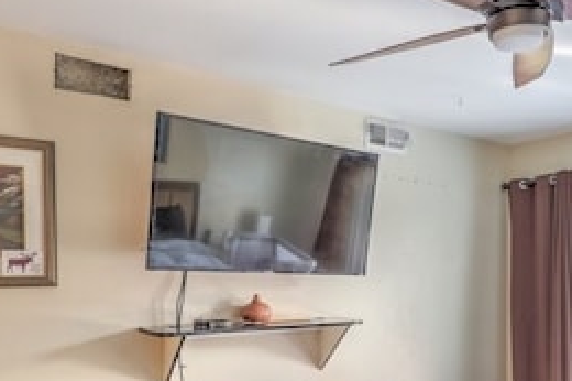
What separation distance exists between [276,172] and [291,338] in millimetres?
965

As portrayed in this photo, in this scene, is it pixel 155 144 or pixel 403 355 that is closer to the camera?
pixel 155 144

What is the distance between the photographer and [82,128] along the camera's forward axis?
2.91m

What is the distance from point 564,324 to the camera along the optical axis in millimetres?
3463

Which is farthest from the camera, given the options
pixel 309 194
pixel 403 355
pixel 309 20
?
pixel 403 355

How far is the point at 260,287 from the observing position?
10.7ft

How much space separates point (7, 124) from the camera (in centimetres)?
276

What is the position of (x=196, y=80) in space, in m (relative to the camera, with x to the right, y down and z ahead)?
(-0.41, -0.52, 3.20)

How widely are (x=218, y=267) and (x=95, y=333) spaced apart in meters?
0.63

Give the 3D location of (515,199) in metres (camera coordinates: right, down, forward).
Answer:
(1.62, 0.06, 3.95)

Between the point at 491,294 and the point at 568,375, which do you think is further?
the point at 491,294

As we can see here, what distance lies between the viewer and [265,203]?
3.01 meters

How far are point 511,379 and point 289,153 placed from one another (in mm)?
2380

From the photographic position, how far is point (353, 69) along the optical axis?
9.94 feet

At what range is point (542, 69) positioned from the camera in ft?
6.66

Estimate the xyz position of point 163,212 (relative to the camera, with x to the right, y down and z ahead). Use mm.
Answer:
(-520, 120, 2767)

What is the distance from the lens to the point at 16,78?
2802 millimetres

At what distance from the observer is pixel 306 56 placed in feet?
9.45

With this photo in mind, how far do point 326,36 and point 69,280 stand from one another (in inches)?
61.5

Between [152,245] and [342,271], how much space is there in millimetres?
1080

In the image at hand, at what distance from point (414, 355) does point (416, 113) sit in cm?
158

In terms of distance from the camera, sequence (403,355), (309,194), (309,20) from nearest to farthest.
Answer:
(309,20), (309,194), (403,355)
